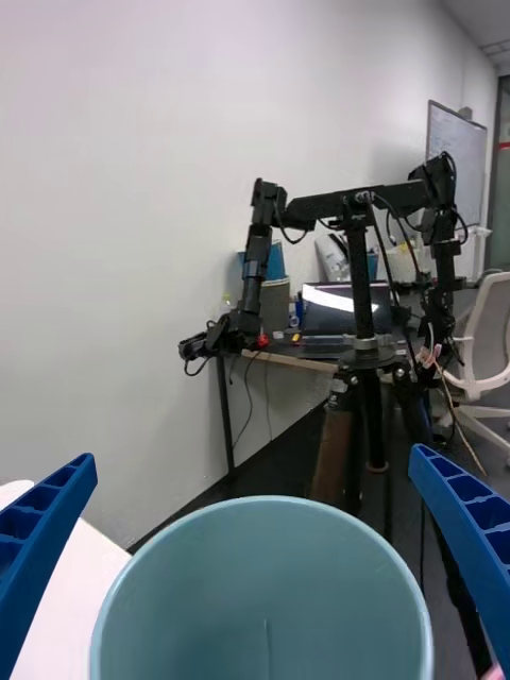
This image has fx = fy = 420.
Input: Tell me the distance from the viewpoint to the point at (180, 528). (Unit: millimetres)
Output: Depth: 267 millimetres.
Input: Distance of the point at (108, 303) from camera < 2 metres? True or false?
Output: true
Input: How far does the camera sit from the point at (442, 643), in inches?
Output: Approximately 49.5 inches.
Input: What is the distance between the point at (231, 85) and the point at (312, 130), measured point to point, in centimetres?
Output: I get 62.8 centimetres.
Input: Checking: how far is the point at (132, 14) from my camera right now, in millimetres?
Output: Roughly 1350 millimetres.
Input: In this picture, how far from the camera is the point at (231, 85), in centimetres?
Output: The point at (231, 85) sits about 171.6 centimetres away.
